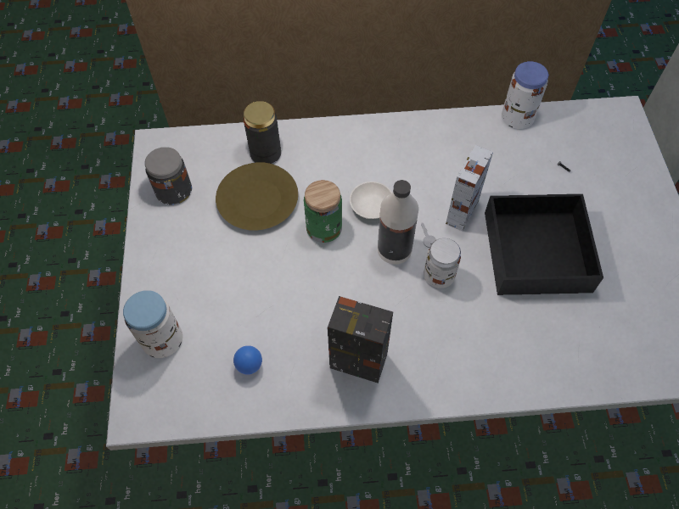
Say how far point (x=645, y=155) is from the bottle at (x=397, y=224). Measure in cm. A rough figure will do. Say it as you would aloud. Sixty-four centimetres.
Compute the depth of point (x=645, y=155) in camera coordinates. Measure in cm. A rough figure will do. Say it as you would aloud. One hundred forty-seven centimetres.
Is the bowl at (x=368, y=198) nearer than 59 centimetres to the camera or not? No.
How much distance separates the camera from the jar at (x=262, y=132) (cm)? A rough figure will do. Say it as you would aloud. One hundred thirty-six centimetres.
I need to know: is the box at (x=468, y=187) over 70 centimetres from the camera? Yes.
the depth at point (x=333, y=210) (cm)? A rough figure will do. Say it as you would aloud. One hundred twenty-seven centimetres.
Checking: how far is the bottle at (x=397, y=224) from my camera right now (cm)? A rough figure will do. Say it as you would aloud. One hundred twenty-one centimetres.
